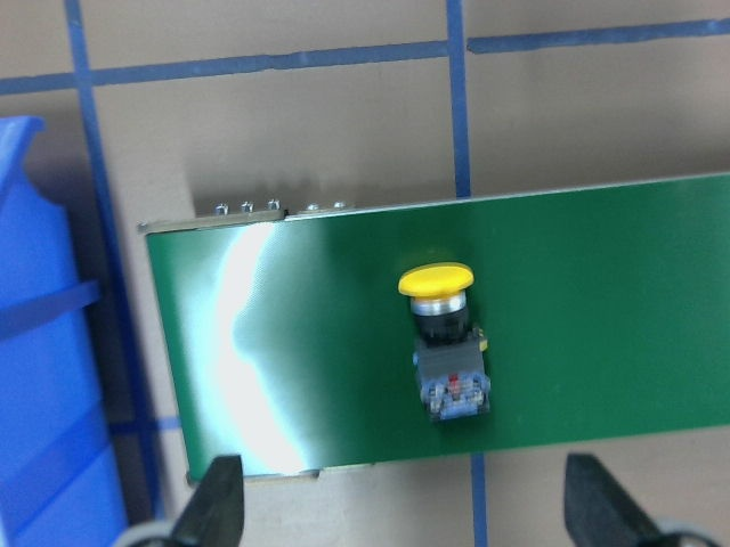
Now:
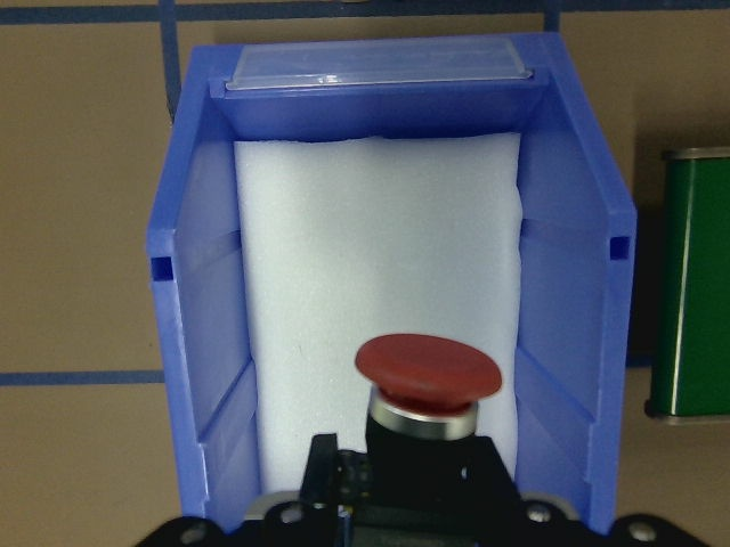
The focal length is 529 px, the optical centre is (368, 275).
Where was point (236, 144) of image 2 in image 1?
out of view
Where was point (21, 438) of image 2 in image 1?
out of view
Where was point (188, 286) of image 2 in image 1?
out of view
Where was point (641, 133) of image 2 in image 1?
[199, 196]
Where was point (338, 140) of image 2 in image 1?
out of view
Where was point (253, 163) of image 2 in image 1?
out of view
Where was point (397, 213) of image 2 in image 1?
out of view
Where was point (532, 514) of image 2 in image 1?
on the gripper
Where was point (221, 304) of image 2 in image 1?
out of view
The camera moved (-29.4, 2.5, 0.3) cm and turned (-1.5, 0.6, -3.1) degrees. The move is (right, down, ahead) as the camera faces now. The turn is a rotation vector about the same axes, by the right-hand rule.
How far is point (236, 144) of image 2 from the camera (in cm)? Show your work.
Match in image 1: out of view, so can't triangulate
Estimated depth ≈ 31.3 cm
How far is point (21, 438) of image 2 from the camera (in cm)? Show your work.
Match in image 1: out of view, so can't triangulate
Estimated depth ≈ 37.9 cm
